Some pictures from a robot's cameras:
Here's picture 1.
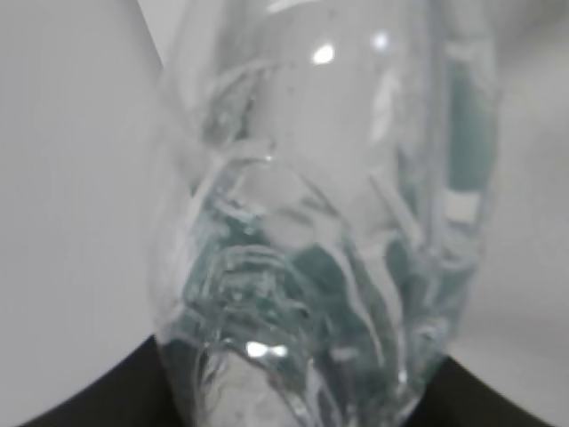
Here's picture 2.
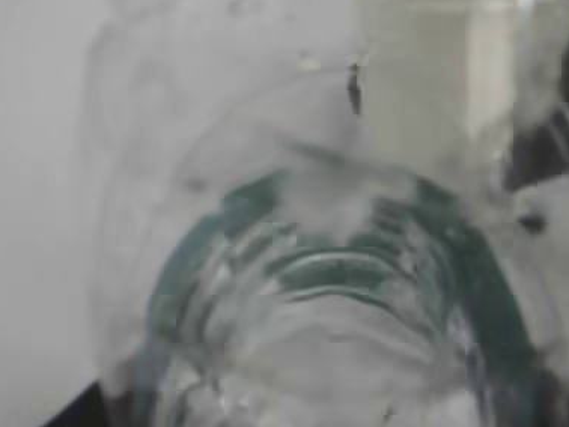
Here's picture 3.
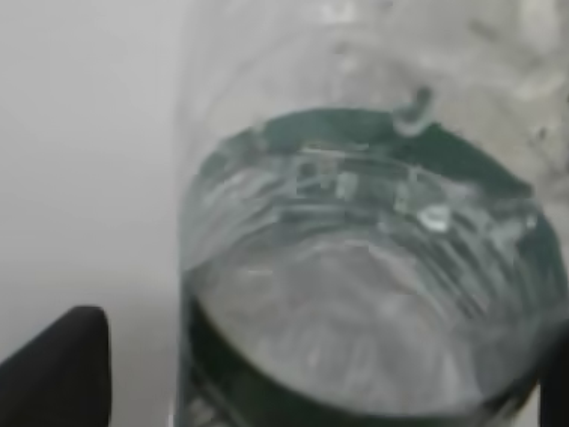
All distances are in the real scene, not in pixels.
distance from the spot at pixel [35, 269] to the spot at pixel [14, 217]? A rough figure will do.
0.02 m.
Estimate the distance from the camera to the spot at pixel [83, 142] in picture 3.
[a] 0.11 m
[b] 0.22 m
b
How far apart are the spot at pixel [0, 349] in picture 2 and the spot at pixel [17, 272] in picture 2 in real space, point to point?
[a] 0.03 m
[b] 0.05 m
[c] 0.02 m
a
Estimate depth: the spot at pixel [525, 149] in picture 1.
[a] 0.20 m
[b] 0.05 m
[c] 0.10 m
a
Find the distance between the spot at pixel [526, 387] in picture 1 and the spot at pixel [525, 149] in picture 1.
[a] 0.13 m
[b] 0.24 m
a
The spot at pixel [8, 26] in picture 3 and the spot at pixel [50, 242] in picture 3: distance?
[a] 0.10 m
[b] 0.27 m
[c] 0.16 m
a
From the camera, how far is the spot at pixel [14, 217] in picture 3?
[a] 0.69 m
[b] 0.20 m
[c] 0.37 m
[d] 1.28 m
b
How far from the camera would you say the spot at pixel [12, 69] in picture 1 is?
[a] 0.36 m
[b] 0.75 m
a
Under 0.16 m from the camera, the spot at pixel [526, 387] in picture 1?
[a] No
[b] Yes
a
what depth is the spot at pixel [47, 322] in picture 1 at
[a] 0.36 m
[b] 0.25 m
a
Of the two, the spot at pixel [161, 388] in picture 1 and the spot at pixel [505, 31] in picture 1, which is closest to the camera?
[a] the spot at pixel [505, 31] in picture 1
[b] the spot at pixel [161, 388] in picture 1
b
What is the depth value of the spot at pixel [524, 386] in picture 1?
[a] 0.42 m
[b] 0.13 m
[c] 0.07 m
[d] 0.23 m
d
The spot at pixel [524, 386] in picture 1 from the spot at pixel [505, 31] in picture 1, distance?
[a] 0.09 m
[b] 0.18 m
b
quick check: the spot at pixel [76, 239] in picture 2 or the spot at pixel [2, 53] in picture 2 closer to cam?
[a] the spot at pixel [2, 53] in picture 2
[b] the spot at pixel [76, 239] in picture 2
b
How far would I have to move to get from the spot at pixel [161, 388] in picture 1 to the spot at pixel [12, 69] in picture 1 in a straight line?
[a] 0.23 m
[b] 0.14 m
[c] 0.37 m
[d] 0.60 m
c
